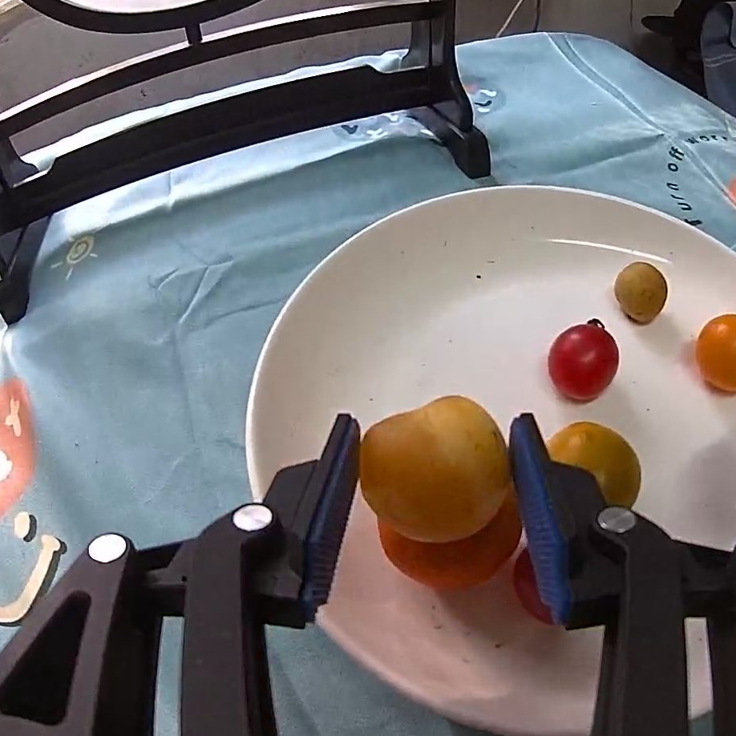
measured depth of the small yellow fruit at (639, 285) (m) = 0.225
camera proximity the white plate at (456, 293) vs the orange at (733, 350) = orange
the orange-yellow fruit at (434, 466) width, estimated (m) = 0.037
the orange-yellow fruit at (434, 466) depth value (m) = 0.111
